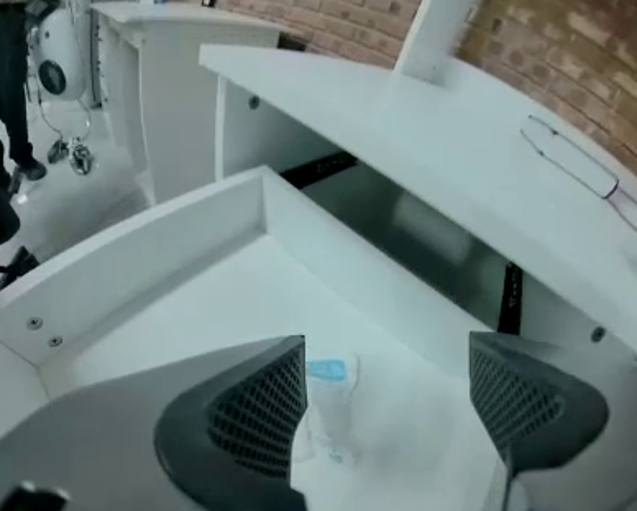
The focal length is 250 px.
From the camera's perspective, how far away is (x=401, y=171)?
4.27 inches

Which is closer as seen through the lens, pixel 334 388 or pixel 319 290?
pixel 334 388

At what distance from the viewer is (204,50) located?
0.538 ft

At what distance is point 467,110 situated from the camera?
1.035 feet

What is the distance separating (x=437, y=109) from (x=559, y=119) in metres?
0.45

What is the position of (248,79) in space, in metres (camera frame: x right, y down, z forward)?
(-0.053, -0.114, 0.145)

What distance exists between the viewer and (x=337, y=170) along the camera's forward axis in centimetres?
42.1

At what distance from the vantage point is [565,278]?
0.258 ft

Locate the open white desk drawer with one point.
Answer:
(114, 262)

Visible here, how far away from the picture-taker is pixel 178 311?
0.814 feet

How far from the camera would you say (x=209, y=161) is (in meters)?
0.88

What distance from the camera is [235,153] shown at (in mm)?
262

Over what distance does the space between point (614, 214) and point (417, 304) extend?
0.36 metres

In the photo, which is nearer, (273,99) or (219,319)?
(273,99)

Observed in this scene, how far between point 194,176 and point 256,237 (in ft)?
2.33

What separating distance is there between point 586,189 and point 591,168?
3.9cm

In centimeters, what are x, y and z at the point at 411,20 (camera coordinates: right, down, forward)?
(22.8, -68.6, 49.7)

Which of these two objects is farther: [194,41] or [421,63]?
[194,41]
